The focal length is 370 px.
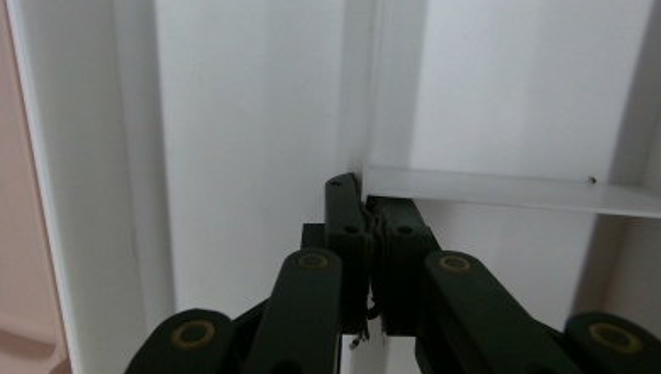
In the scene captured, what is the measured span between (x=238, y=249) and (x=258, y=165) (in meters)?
0.045

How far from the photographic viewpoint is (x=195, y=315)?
62 mm

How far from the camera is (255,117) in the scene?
16.7 centimetres

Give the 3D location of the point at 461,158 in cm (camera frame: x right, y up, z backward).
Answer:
(5.7, 1.2, -15.9)

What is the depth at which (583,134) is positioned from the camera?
15.1cm

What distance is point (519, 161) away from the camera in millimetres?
157

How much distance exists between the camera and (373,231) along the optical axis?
0.093 meters

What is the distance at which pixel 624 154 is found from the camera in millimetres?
151

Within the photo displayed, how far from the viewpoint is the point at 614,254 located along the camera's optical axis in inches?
6.37

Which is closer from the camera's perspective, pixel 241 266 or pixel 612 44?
pixel 612 44

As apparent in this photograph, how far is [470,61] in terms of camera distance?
14.9 centimetres

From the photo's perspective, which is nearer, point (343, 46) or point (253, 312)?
point (253, 312)

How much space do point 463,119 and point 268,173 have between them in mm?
90

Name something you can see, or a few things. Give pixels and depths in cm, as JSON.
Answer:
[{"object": "divider", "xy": [516, 190], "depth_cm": 13.3}]

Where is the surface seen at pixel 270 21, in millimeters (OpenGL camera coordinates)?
(-25, 70, -155)

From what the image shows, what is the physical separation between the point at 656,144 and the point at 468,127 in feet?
0.245

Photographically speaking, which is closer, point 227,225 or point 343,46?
point 343,46

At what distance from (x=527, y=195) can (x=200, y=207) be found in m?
0.143
